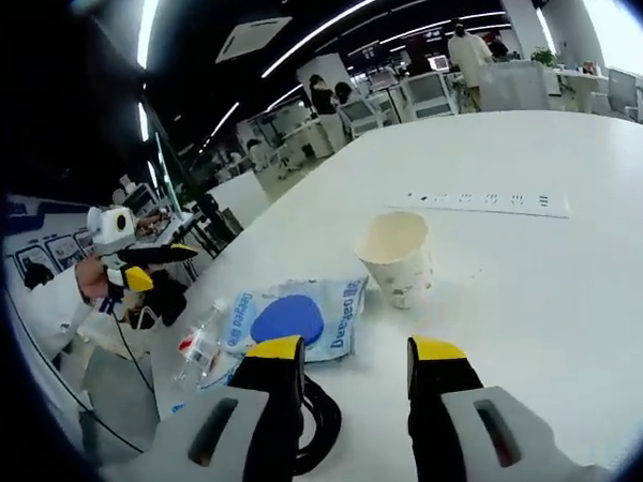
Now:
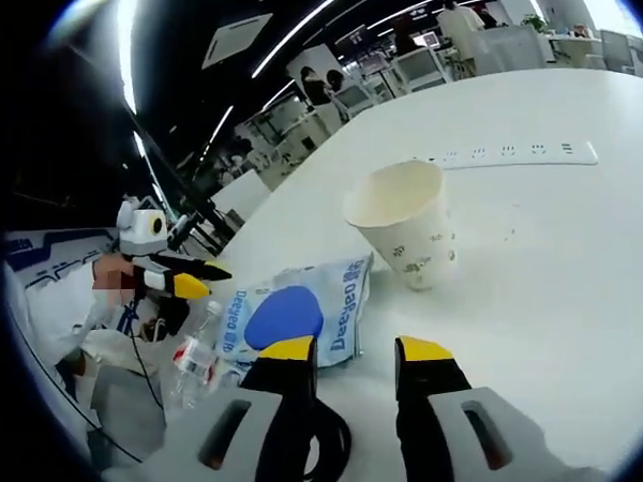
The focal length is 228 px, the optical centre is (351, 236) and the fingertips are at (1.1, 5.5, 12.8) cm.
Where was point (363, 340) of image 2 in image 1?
[358, 342]
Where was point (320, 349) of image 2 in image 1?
[319, 347]
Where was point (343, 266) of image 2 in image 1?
[343, 283]
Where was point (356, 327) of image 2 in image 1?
[352, 331]
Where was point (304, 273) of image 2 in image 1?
[308, 286]
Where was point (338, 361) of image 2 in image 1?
[336, 356]
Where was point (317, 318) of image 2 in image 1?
[318, 323]
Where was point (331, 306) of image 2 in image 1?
[331, 315]
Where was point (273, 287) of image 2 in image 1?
[279, 294]
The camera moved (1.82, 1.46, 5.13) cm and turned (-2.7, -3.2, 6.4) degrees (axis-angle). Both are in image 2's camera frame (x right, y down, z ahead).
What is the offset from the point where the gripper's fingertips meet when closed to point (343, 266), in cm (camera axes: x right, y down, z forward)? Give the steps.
Same point in image 1: (343, 283)
Lens distortion: small
With the camera's turn undone = (343, 283) rotated by (2.7, 3.2, -6.4) degrees = (360, 272)
Parallax in x = 360 - 343 = 17 px
Pixels from centre = 360 - 351 = 9 px
Depth = (focal length · move right - pixels from centre · move ahead) / parallax = (228 · 1.82 - 9 · 5.13) / 17 = (414.96 - 46.17) / 17 = 368.79 / 17 = 21.7 cm
Right of the camera = (x - centre x) · depth / focal length = (343 - 351) · 21.7 / 228 = -0.8 cm
Down from the camera = (y - centre y) · depth / focal length = (266 - 236) · 21.7 / 228 = 2.9 cm
From the fingertips = (right, down, depth) - fingertips = (-0.8, 2.9, 21.7) - (1.1, 5.5, 12.8) = (-1.9, -2.6, 8.9) cm
Between the fingers? no
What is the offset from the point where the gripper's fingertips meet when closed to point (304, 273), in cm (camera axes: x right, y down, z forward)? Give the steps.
Same point in image 1: (308, 286)
Lens distortion: small
With the camera's turn undone = (308, 286) rotated by (2.7, 3.2, -6.4) degrees = (327, 278)
Parallax in x = 327 - 304 = 23 px
Pixels from centre = 327 - 351 = -24 px
Depth = (focal length · move right - pixels from centre · move ahead) / parallax = (228 · 1.82 - (-24) · 5.13) / 23 = (414.96 - (-123.12)) / 23 = 538.08 / 23 = 23.4 cm
Right of the camera = (x - centre x) · depth / focal length = (304 - 351) · 23.4 / 228 = -4.8 cm
Down from the camera = (y - centre y) · depth / focal length = (273 - 236) · 23.4 / 228 = 3.8 cm
From the fingertips = (right, down, depth) - fingertips = (-4.8, 3.8, 23.4) - (1.1, 5.5, 12.8) = (-5.9, -1.7, 10.6) cm
Between the fingers? no
